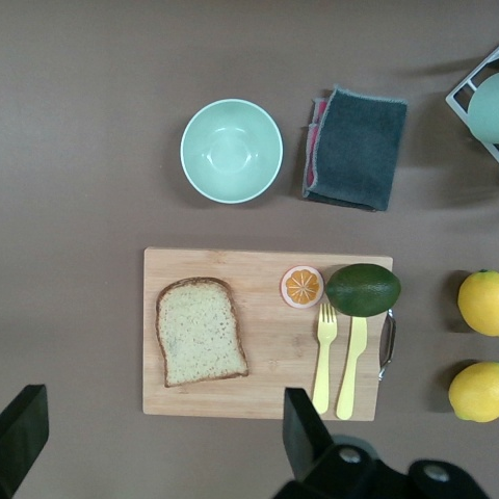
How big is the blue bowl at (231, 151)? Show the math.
Actual size ≈ 12.2 cm
Opposite edges: (195, 187), (268, 114)
Apparent size = sqrt((268 - 195)^2 + (187 - 114)^2) = 103 px
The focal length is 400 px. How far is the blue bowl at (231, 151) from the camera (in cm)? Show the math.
Depth = focal length * actual size / apparent size = 400 * 12.2 / 103 = 47.4 cm
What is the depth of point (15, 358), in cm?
57.7
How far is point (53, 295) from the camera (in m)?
0.562
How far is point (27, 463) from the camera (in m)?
0.133
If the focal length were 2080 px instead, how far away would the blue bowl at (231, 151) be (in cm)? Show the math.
Depth = focal length * actual size / apparent size = 2080 * 12.2 / 103 = 246.4 cm
